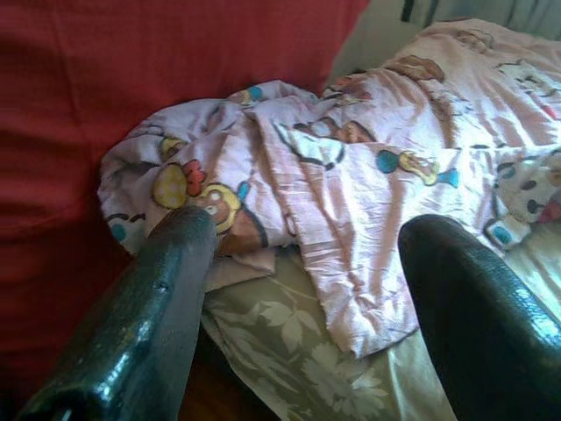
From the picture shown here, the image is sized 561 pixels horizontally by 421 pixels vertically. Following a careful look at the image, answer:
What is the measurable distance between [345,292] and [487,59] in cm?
97.8

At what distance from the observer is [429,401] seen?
0.400m

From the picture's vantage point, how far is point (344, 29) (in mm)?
788

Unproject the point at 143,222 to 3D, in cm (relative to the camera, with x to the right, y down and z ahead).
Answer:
(-20.8, 1.4, 52.5)

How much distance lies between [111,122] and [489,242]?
59.4cm

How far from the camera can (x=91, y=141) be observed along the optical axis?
515mm

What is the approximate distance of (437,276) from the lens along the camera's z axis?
8.2 centimetres

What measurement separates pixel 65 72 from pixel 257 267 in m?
0.334

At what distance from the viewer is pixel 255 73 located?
0.698 meters

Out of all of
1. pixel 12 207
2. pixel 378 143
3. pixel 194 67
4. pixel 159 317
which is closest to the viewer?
pixel 159 317

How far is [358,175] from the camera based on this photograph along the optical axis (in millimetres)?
571

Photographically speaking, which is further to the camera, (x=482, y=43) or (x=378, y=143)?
(x=482, y=43)

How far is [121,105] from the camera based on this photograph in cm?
51.4

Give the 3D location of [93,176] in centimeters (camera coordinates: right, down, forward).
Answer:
(-29.8, -5.7, 55.4)

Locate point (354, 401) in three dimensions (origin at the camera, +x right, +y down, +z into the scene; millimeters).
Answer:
(87, 231, 433)

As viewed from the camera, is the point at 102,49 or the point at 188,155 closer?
the point at 102,49

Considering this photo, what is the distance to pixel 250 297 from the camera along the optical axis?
49.6 centimetres

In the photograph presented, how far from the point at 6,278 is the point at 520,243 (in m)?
0.788

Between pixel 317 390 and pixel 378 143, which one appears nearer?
pixel 317 390

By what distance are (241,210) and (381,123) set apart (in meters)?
0.413

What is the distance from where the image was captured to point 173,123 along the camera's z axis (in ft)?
1.905

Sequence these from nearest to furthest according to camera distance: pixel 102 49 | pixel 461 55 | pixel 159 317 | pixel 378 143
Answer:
pixel 159 317 < pixel 102 49 < pixel 378 143 < pixel 461 55

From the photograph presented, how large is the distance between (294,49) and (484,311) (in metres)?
0.747
